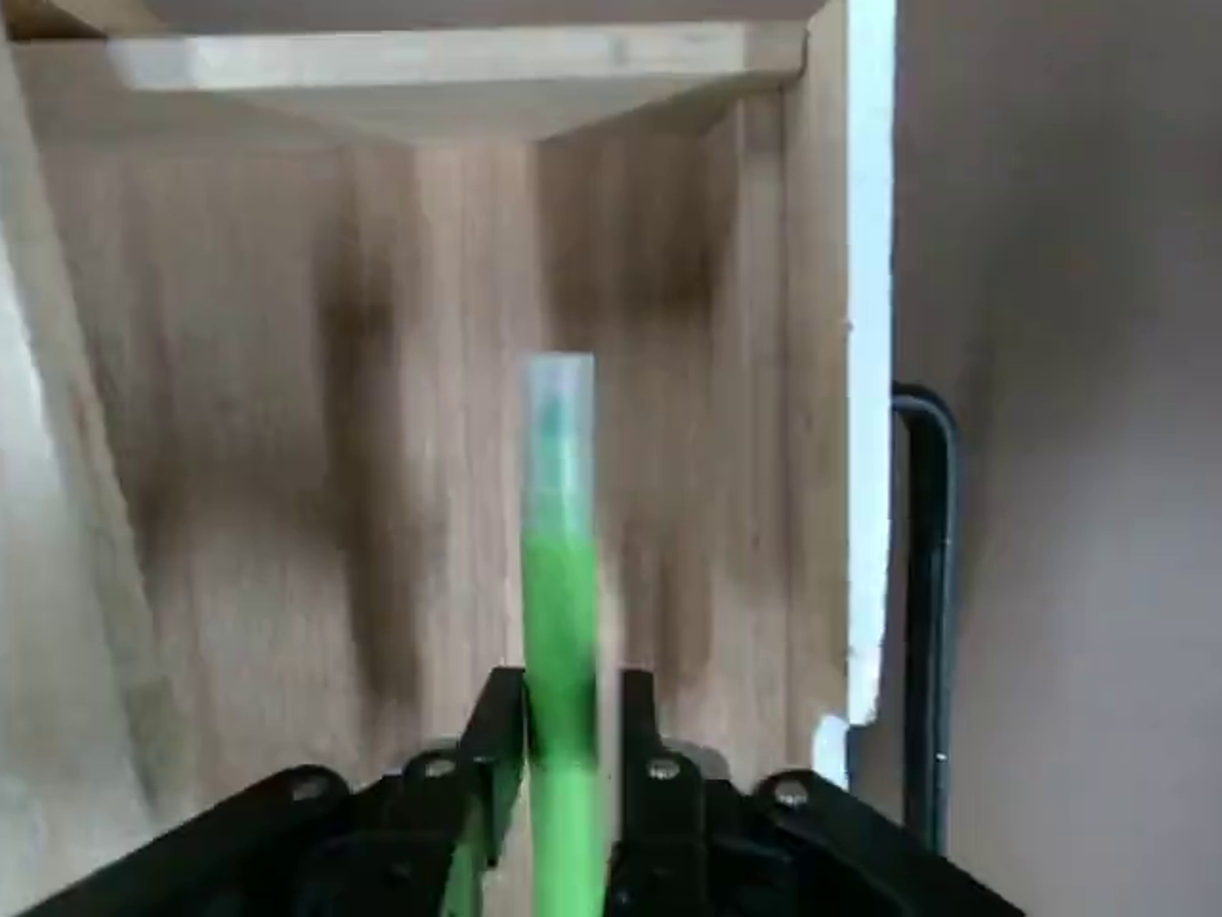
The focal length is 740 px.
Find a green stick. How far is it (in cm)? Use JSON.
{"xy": [558, 575], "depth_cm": 13.9}
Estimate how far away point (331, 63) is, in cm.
13.3
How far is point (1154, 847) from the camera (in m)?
0.392
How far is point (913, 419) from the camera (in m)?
0.190
